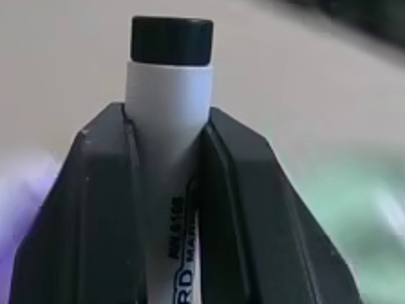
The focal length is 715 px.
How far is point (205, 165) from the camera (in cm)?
11.7
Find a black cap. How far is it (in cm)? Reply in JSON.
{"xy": [172, 40], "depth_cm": 11.7}
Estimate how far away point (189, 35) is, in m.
0.118
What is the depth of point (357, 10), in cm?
158.6
